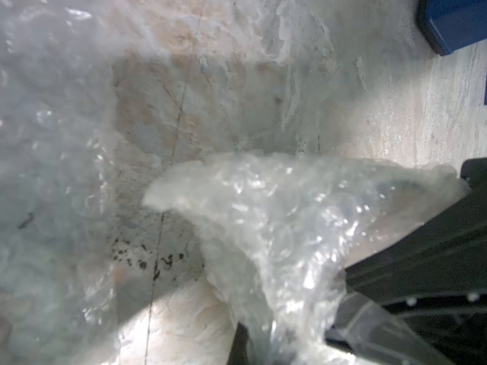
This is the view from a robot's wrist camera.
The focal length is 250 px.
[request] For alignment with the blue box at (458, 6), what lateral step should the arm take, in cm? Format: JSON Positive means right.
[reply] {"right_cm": 15.2}
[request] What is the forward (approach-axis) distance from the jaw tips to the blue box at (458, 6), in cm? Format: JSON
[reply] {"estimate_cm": 16.6}
